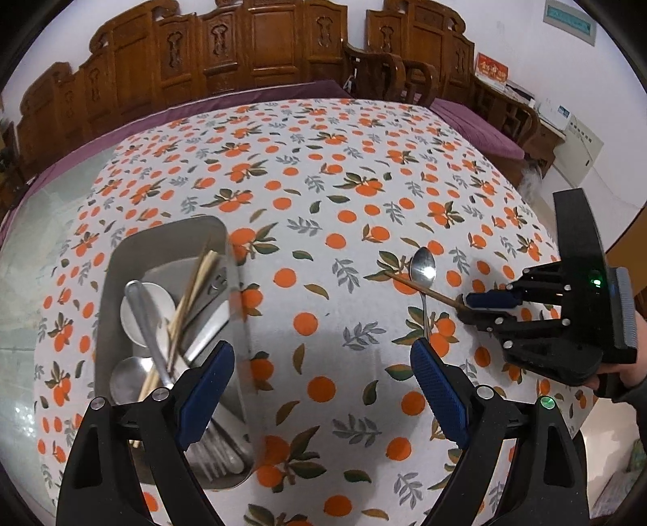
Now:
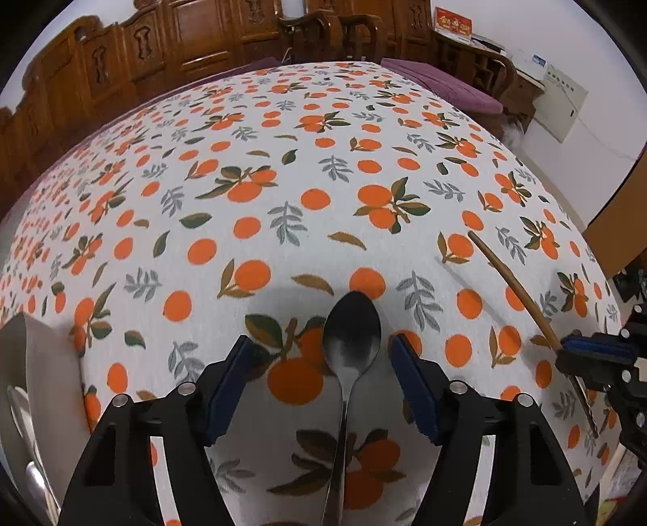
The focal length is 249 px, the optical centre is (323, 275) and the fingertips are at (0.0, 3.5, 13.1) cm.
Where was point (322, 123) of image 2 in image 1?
[402, 158]
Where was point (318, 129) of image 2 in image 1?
[400, 161]
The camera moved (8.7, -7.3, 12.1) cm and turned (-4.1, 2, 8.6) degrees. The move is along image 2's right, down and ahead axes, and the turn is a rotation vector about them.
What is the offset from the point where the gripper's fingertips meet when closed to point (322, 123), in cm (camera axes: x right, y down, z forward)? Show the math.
Match in image 1: (402, 158)
Lens distortion: too large to triangulate
Estimated depth ≈ 23.2 cm
Right of the camera ≈ 0.0 cm
Down from the camera ≈ -16.3 cm
Offset = (right, down, depth) - fingertips = (0.0, -16.3, 23.2) - (0.0, 3.5, 13.1) = (0.0, -19.8, 10.1) cm
Is that point where the fingertips would close? no
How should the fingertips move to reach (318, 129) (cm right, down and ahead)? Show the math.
Match in image 1: (400, 161)
Lens distortion: too large to triangulate
Estimated depth ≈ 22.4 cm
Right of the camera ≈ -0.4 cm
Down from the camera ≈ -14.9 cm
Offset = (right, down, depth) - fingertips = (-0.4, -14.9, 22.4) - (0.0, 3.5, 13.1) = (-0.4, -18.4, 9.3) cm
Is that point where the fingertips would close? no
